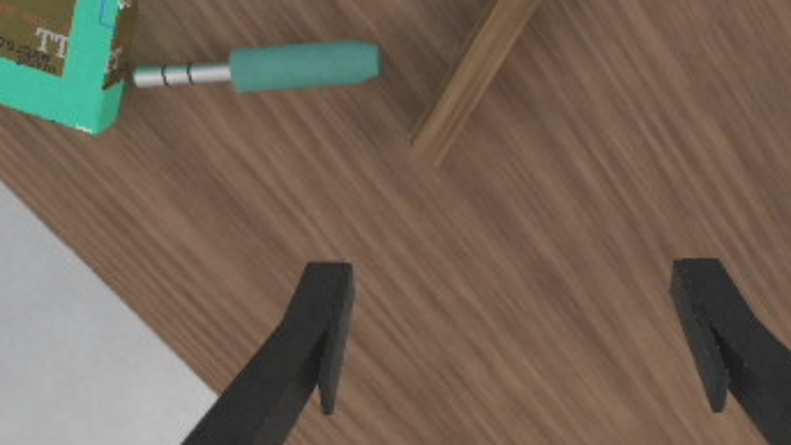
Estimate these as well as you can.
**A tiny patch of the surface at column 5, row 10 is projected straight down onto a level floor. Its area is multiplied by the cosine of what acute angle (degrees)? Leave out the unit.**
0

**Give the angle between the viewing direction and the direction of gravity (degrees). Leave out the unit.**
26

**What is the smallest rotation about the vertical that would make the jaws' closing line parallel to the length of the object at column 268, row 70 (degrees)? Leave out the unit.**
3

